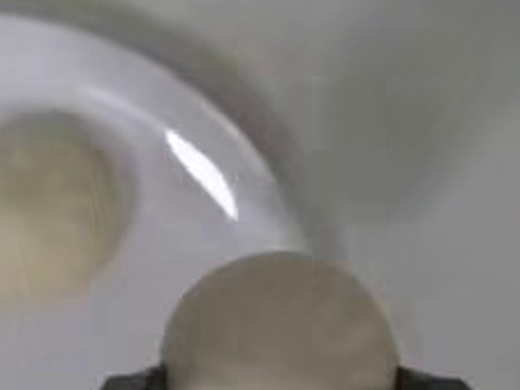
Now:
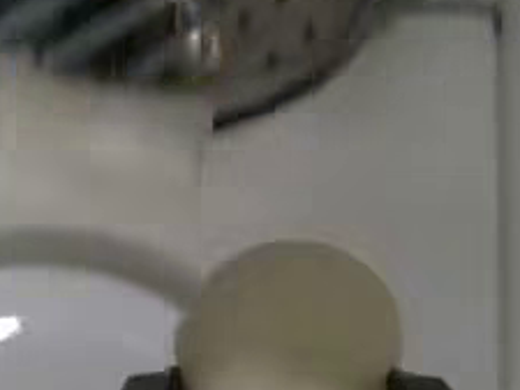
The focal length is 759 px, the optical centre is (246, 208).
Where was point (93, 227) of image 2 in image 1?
out of view
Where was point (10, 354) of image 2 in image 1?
[9, 107]
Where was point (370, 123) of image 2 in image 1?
out of view
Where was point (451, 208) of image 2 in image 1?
out of view
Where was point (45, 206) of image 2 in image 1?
out of view
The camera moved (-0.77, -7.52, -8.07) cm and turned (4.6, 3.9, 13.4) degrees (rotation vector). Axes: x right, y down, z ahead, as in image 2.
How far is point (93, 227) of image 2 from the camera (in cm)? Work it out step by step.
In image 1: out of view, so can't triangulate
Estimated depth ~ 48.8 cm
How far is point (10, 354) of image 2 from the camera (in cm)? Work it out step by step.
In image 1: (9, 107)
Lens distortion: small
Corrected for the turn = (9, 107) rotated by (-4.6, -3.9, -13.4) degrees = (-58, 231)
Shift in y = 231 - 354 = -123 px
Pixels from centre = 231 - 208 = 23 px
Depth = (focal length * move down - pixels from centre * move ahead) / shift = (759 * (-7.52) - 23 * (-8.07)) / (-123) = (-5707.68 - (-185.61)) / (-123) = -5522.07 / (-123) = 44.9 cm
